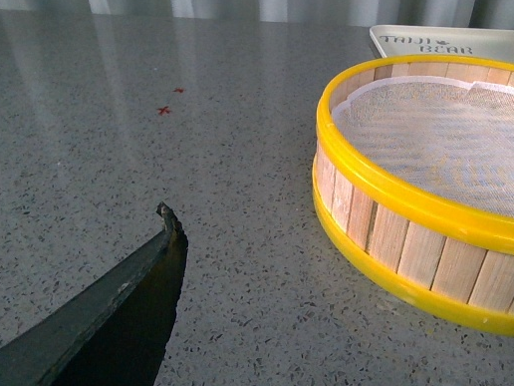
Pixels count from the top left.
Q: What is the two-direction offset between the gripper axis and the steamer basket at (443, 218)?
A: It's 1.9in right and 1.7in down.
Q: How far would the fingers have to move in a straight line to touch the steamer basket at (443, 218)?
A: Distance is 3.5in.
